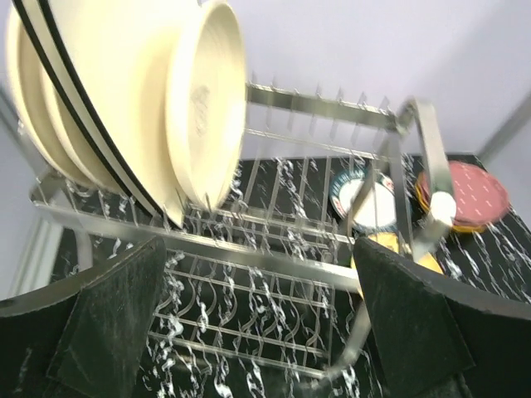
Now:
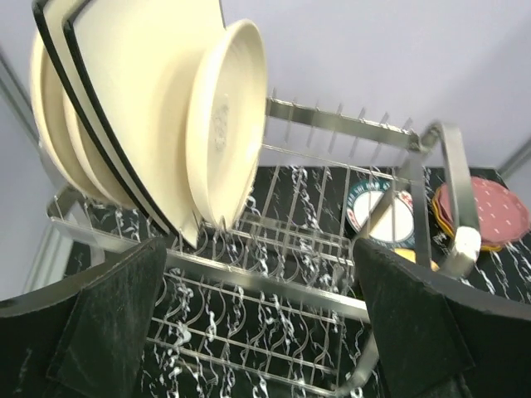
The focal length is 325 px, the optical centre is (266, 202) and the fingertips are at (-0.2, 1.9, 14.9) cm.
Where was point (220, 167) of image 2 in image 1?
[202, 149]
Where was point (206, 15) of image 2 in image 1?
out of view
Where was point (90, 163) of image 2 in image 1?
[72, 145]
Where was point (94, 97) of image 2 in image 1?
[72, 70]
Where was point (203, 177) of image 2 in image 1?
[186, 157]
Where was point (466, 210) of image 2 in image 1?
[441, 177]
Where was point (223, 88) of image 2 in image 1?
[202, 70]
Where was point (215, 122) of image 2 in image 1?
[195, 103]
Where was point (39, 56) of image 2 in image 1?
[14, 31]
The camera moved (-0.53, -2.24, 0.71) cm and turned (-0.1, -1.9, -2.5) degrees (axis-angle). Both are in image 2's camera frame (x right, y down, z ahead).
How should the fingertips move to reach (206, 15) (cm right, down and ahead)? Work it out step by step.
Match in image 1: out of view, so can't triangulate
Depth ~ 31.1 cm
Right of the camera ~ -5.9 cm
Down from the camera ~ -18.1 cm
From the fingertips = (right, down, depth) - fingertips = (-5.9, -18.1, 31.1) - (-0.2, 1.9, 14.9) = (-5.7, -20.0, 16.2) cm
Between the fingers? no
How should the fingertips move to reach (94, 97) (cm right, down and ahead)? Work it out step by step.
Match in image 1: (72, 70)
Lens distortion: small
Corrected for the turn = (72, 70) rotated by (0.1, 1.9, 2.5) degrees = (92, 64)
Disparity in y = 64 - 97 = -33 px
Pixels from centre = 64 - 202 = -138 px
Depth = (focal length * move down - pixels from centre * move ahead) / disparity = (325 * (-2.24) - (-138) * 0.71) / (-33) = (-728 - (-97.98)) / (-33) = -630.02 / (-33) = 19.1 cm
Right of the camera ~ -10.3 cm
Down from the camera ~ -6.2 cm
From the fingertips = (right, down, depth) - fingertips = (-10.3, -6.2, 19.1) - (-0.2, 1.9, 14.9) = (-10.1, -8.1, 4.2) cm
Between the fingers? no
